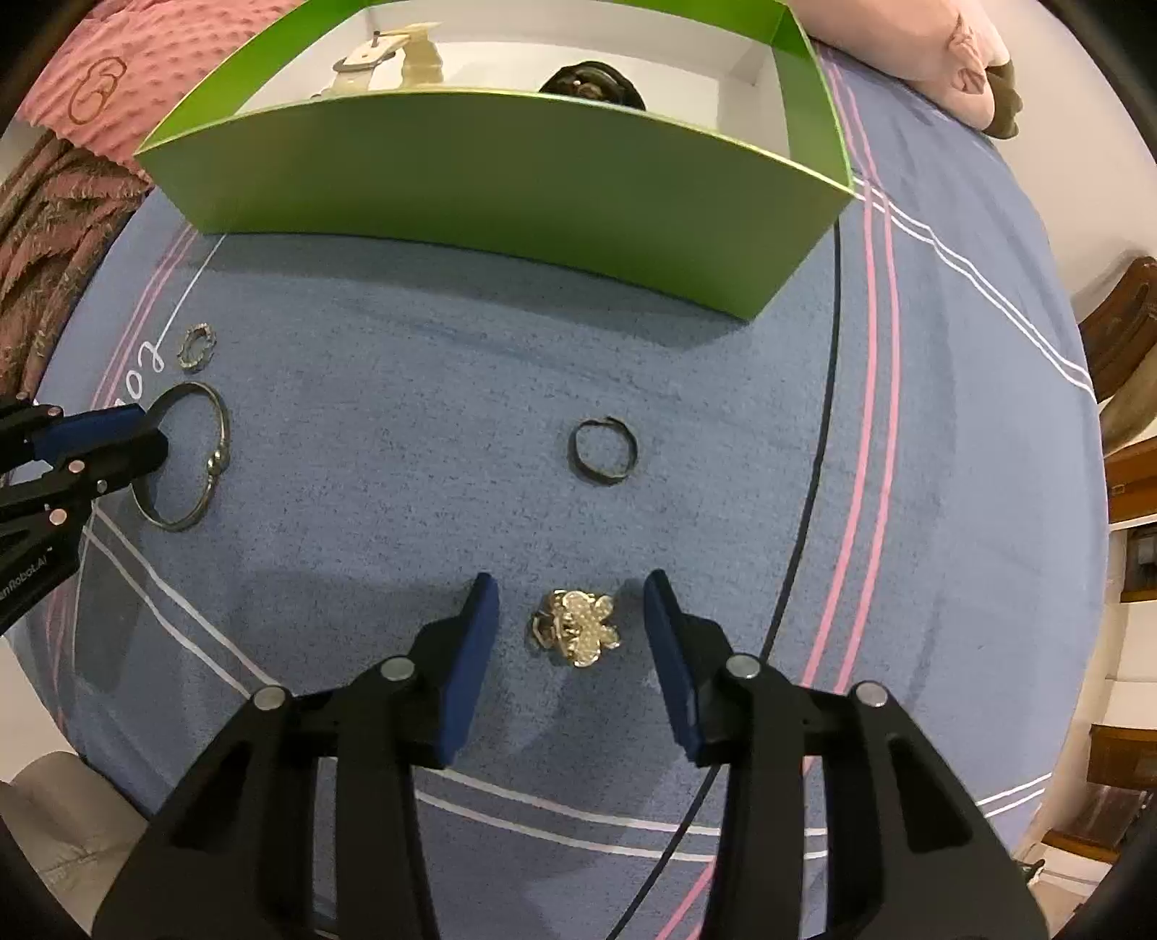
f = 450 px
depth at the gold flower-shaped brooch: 12.1 cm
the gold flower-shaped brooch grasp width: 2.6 cm
